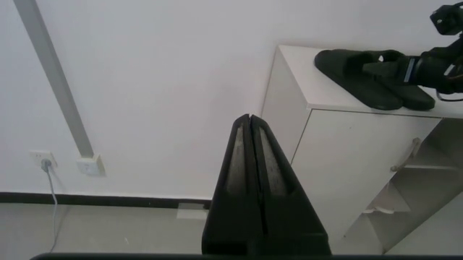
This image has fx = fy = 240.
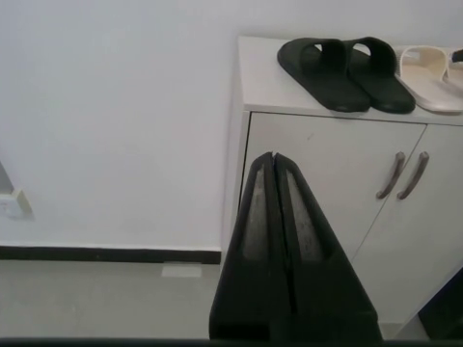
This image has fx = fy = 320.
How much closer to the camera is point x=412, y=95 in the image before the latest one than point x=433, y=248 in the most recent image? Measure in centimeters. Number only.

21.0

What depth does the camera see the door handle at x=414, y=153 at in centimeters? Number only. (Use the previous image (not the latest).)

45.7

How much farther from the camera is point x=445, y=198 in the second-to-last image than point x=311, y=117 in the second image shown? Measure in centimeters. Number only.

22.4

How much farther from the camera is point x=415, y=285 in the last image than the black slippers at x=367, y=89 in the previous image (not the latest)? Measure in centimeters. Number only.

30.7

